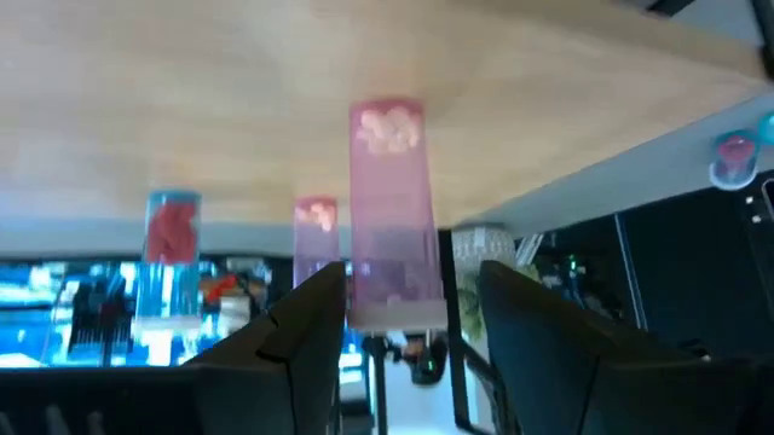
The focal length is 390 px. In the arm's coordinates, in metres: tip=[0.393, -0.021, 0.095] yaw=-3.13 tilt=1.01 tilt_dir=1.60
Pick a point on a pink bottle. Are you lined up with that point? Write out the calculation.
Pink bottle: pixel (393, 207)
Where the gripper would land if it went straight down: (423, 284)
Error right in the picture ≈ -0.008 m
Error up in the picture ≈ 0.005 m
Picture right, in the arm's axes = (cos(yaw), sin(yaw)) = (cos(-3.13), sin(-3.13)) = (-1.000, -0.012)
Picture up, in the arm's axes = (-sin(yaw), cos(yaw)) = (0.012, -1.000)
Move = error right * picture right + error up * picture up = -0.008 * (-1.000, -0.012) + 0.005 * (0.012, -1.000) = (0.008, -0.005) m
New position = tip + move = (0.393, -0.021) + (0.008, -0.005) = (0.401, -0.026) m
Distance to move = sqrt(0.008^2 + (-0.005)^2) = 0.009 m
Lined up (within 0.02 m)? 0.009 < 0.02, so yes
